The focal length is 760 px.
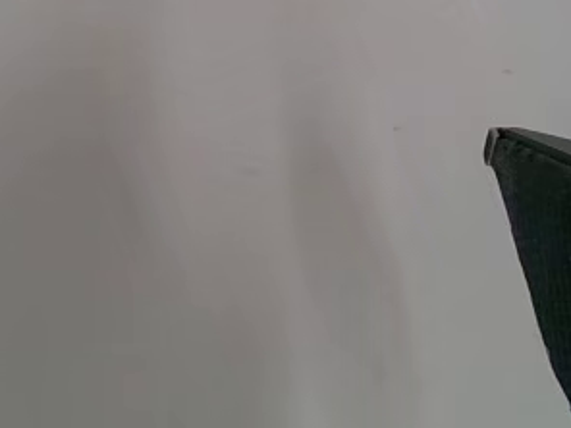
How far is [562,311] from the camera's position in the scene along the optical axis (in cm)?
9.0

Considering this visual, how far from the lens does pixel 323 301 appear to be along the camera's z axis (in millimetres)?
157

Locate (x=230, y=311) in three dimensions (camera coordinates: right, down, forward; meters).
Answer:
(-0.011, 0.019, 0.153)

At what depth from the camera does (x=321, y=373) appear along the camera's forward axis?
150 mm

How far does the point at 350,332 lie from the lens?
15.4cm

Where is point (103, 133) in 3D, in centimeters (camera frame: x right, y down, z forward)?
(-4.2, -1.8, 17.1)

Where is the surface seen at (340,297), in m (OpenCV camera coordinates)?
(0.011, 0.016, 0.158)

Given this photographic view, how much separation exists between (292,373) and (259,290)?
18 millimetres

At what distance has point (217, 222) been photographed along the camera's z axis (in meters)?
0.16

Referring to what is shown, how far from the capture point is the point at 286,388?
147 mm

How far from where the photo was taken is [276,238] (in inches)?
6.43

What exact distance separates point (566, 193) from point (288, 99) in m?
0.10

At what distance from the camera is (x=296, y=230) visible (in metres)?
0.17

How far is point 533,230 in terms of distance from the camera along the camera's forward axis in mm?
96

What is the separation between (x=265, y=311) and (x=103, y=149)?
0.05 m
